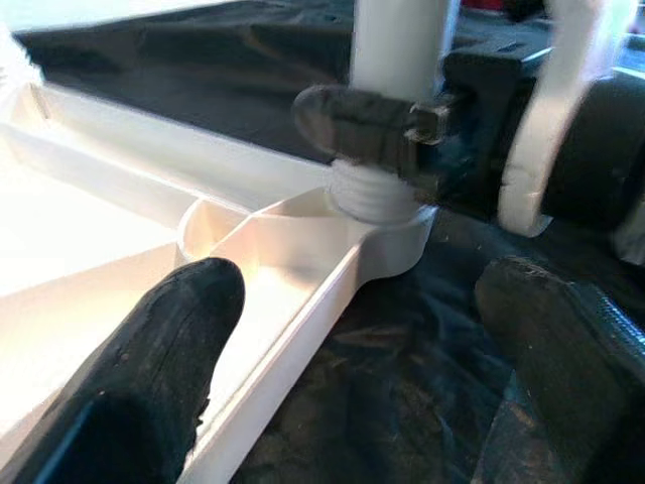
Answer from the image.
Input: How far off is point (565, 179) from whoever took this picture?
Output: About 12 centimeters from the camera.
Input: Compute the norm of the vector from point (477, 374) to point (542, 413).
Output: Roughly 10 centimeters in a straight line.
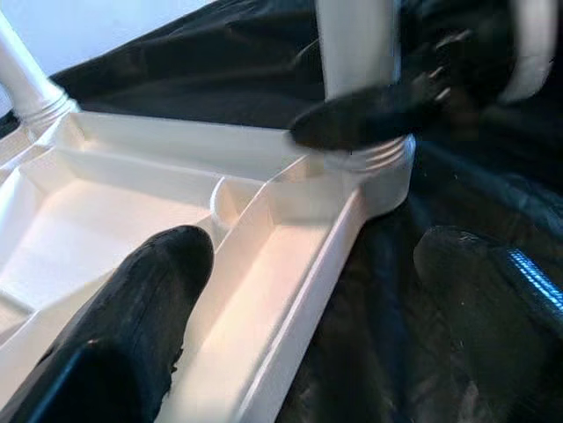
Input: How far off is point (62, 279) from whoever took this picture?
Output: About 23 centimeters from the camera.
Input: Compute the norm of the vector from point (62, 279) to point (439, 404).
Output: Roughly 22 centimeters in a straight line.
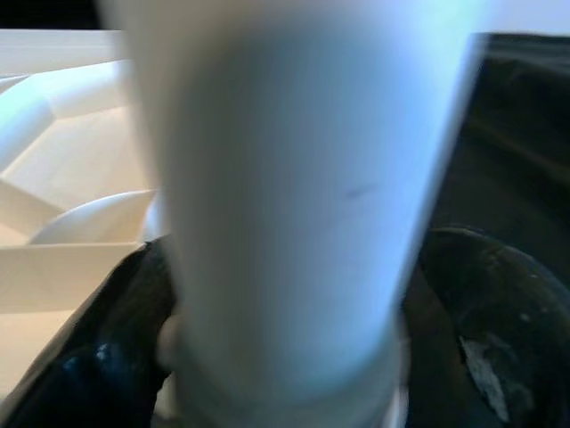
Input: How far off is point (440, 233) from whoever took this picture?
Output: About 8 centimeters from the camera.
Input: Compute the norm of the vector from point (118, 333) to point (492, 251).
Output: Roughly 7 centimeters in a straight line.
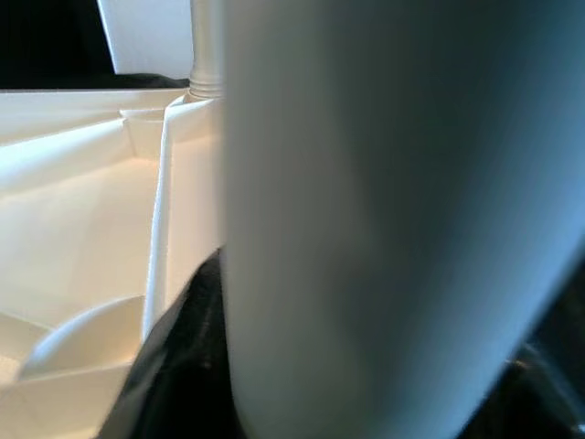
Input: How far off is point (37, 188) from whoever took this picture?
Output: About 25 centimeters from the camera.
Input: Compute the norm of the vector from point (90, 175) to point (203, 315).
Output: Roughly 24 centimeters in a straight line.
